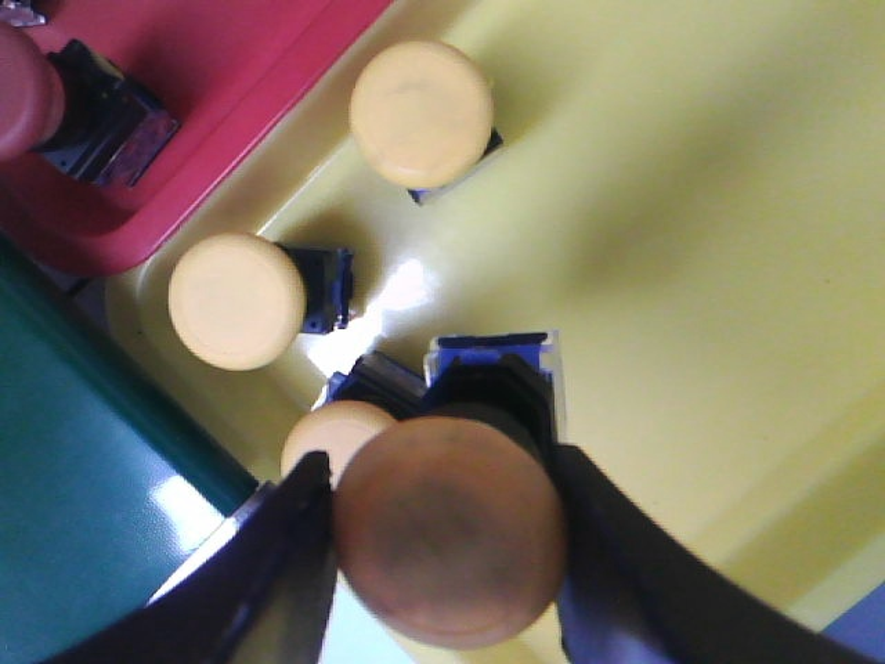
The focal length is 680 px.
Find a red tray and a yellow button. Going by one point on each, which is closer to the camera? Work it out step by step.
Red tray: at (228, 65), depth ~ 25.6 cm
Yellow button: at (422, 107), depth ~ 18.0 cm
Compare the depths: 18.0 < 25.6
Closer: yellow button
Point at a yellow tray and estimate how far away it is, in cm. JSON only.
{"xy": [678, 208], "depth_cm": 25.0}
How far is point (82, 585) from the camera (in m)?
0.21
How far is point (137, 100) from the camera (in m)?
0.23
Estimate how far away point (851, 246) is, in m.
0.25
